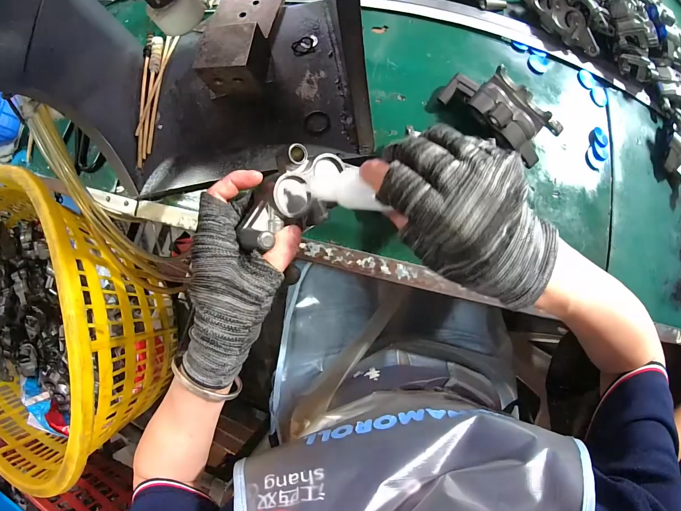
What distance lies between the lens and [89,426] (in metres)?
0.251

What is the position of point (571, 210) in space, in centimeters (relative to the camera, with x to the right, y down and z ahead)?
(24.3, -4.2, 29.7)

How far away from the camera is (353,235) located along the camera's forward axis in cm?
30.7

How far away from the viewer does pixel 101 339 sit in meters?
0.311

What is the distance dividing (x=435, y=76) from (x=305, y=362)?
376 mm

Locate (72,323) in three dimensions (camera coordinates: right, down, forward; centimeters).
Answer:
(-24.9, 6.9, 24.7)

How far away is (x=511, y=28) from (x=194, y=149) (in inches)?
15.44

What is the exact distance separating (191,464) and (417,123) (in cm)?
38.1

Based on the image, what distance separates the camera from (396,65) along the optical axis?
1.042ft

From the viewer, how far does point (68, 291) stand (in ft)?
0.820

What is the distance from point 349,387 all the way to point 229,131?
0.291 meters

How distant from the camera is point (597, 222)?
0.291m

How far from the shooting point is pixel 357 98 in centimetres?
25.6

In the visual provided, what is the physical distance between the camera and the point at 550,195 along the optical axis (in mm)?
298

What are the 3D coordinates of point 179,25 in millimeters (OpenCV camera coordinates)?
(-105, -160, 179)

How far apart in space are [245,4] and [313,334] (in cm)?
42.6

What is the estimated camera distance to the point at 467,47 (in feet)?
1.021
